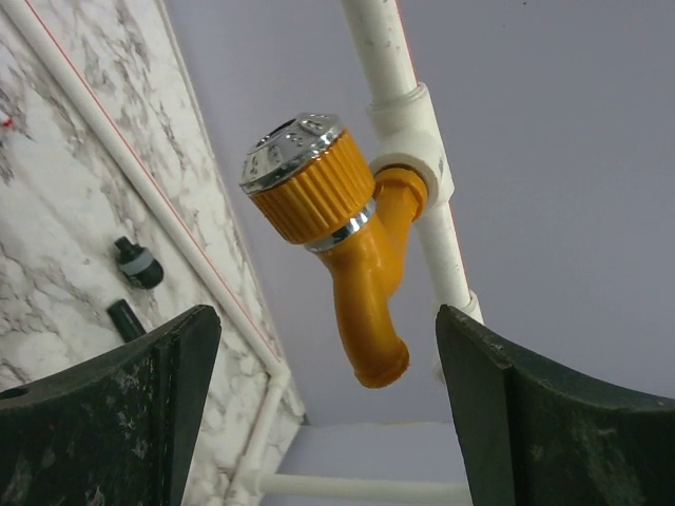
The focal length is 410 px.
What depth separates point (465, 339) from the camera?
0.109 meters

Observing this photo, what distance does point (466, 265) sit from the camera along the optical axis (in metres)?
0.628

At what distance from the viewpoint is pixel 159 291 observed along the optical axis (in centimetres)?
53.5

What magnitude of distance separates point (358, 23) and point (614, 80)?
0.450 m

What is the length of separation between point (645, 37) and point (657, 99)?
7.1 centimetres

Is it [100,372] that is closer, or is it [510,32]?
[100,372]

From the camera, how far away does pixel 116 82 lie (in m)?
0.520

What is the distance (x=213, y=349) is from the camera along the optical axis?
0.143 m

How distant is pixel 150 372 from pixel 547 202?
1.894 ft

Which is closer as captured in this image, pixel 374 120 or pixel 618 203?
pixel 374 120

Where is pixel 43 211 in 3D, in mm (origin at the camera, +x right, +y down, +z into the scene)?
(-298, -45, 410)

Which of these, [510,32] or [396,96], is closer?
[396,96]

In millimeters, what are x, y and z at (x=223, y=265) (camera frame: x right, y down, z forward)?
(-190, 15, 667)

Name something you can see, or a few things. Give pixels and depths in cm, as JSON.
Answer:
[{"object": "faucet", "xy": [353, 248], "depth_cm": 13.6}]

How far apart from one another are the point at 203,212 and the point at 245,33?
0.275m

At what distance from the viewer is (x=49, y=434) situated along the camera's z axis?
0.210 feet

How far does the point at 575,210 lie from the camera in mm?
554

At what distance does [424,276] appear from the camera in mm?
656
